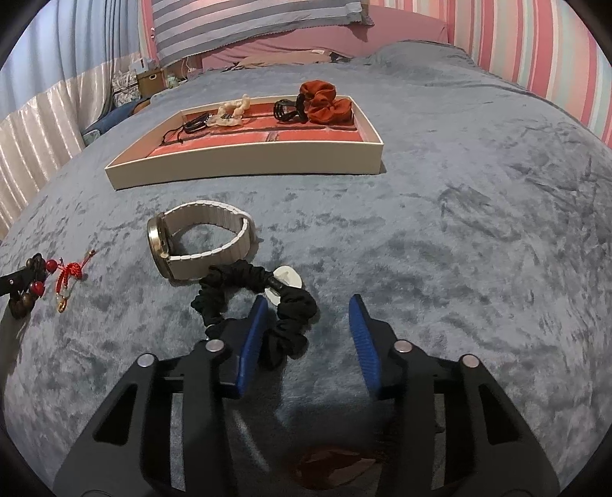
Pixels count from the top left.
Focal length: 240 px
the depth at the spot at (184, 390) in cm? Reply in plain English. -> 5.3 cm.
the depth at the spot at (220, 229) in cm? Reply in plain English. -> 17.5 cm.
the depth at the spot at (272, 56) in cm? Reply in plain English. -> 127.9 cm.
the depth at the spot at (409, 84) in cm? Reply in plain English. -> 62.5 cm.
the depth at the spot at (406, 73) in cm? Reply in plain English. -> 74.1 cm.
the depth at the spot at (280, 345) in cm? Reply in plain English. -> 10.9 cm.
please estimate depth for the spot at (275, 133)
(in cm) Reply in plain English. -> It's 30.7 cm away.
